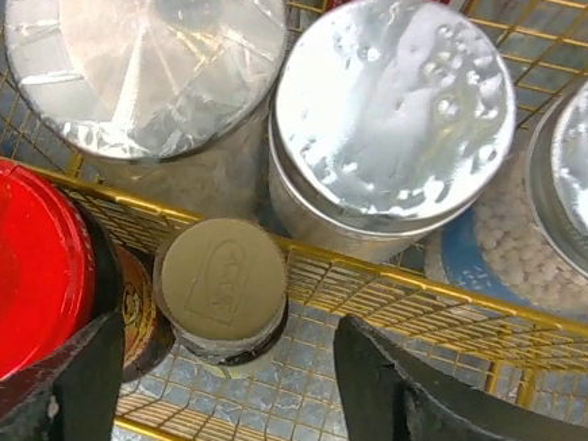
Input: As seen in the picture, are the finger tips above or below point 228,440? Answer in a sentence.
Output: The finger tips appear above point 228,440 in the picture.
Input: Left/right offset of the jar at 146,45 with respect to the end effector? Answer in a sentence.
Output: The sideways correction needed to align the end effector with the jar at 146,45 is 1.8 centimetres left.
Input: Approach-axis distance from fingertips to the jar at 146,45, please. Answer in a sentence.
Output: Counting only the direction the gripper points, the jar at 146,45 is ahead of the jaw tips by 3.6 centimetres.
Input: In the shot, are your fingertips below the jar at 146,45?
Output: Yes.
